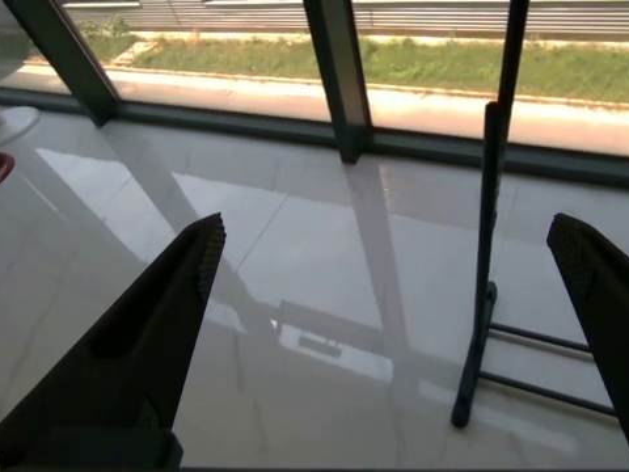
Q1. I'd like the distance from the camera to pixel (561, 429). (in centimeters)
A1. About 70.4 cm.

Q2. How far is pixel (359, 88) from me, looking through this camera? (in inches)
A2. About 45.4 in.

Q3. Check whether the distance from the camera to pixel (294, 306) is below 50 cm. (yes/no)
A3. No.

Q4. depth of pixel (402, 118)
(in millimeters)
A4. About 1240 mm.

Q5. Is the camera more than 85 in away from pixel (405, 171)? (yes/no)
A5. No.

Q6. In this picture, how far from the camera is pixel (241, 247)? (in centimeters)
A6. About 114.0 cm.

